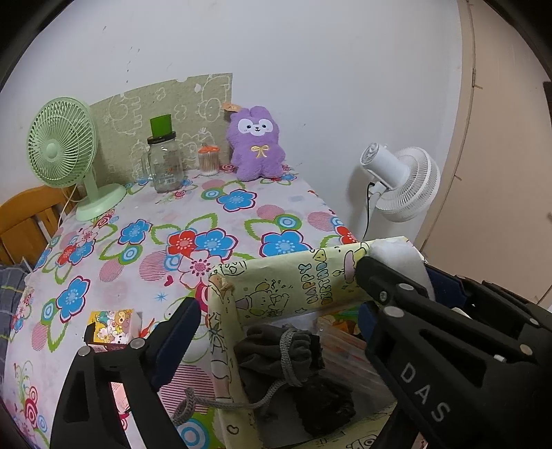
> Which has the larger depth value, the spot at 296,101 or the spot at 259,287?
The spot at 296,101
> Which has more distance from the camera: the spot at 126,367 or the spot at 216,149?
The spot at 216,149
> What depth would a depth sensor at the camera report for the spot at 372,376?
0.13 meters
